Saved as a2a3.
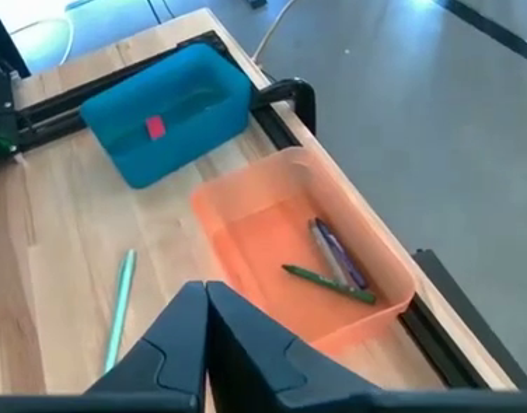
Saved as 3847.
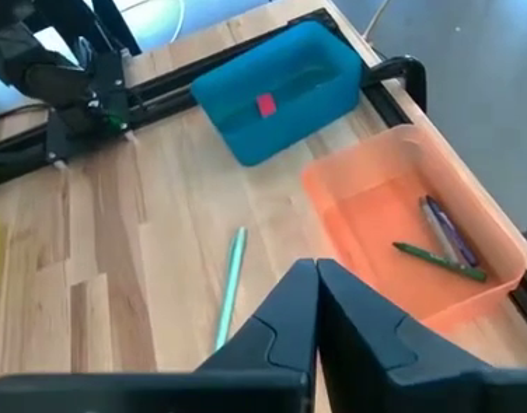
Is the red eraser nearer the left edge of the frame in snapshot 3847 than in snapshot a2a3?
no
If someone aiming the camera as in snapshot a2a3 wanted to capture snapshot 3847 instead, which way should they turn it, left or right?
left
